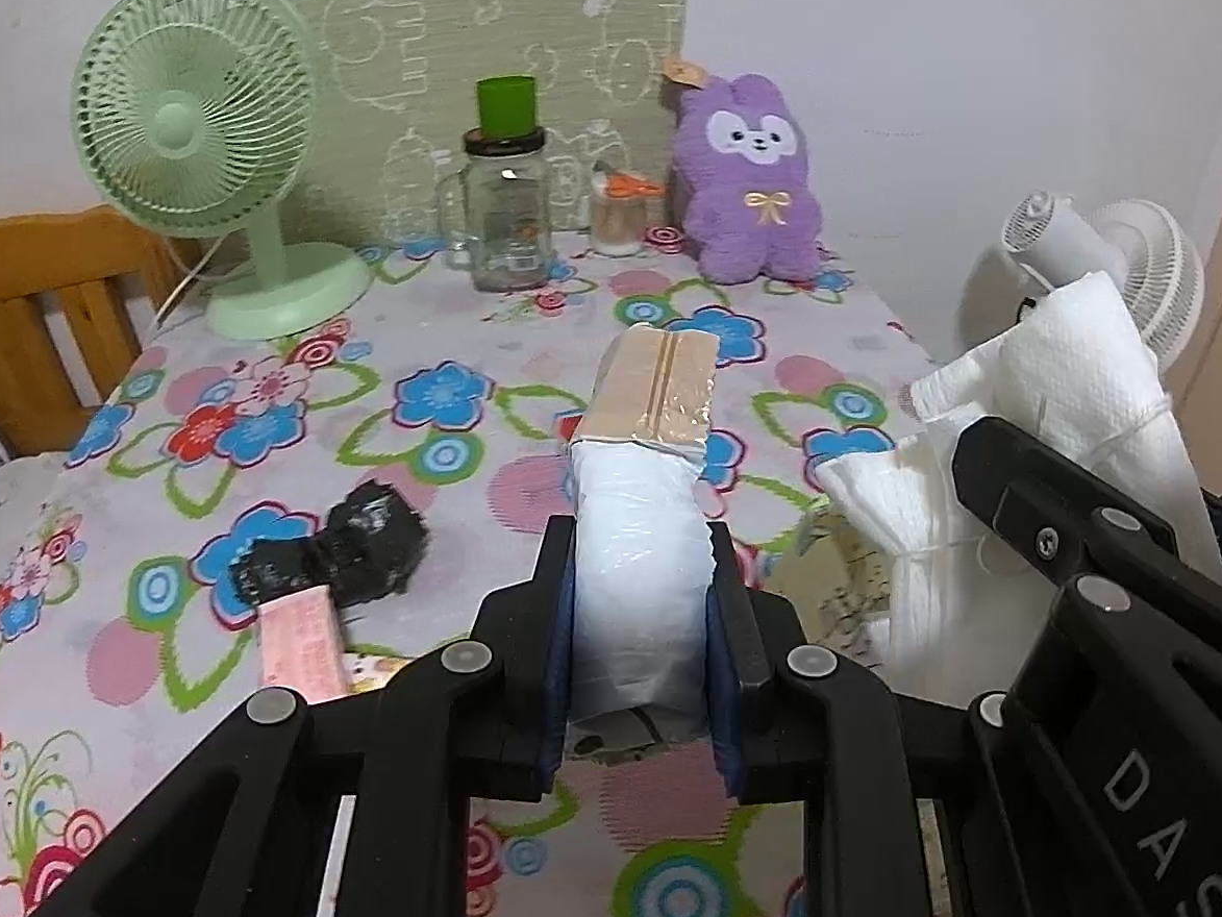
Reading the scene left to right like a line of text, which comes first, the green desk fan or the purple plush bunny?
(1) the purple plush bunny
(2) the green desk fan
2
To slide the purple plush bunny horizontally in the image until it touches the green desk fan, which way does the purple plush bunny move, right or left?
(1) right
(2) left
2
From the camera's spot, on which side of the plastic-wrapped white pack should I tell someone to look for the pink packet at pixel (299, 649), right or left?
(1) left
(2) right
1
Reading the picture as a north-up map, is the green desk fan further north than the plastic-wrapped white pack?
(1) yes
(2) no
1
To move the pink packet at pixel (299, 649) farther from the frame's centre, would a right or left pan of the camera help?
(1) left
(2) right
2
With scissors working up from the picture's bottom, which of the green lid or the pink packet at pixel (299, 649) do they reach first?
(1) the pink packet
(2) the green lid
1
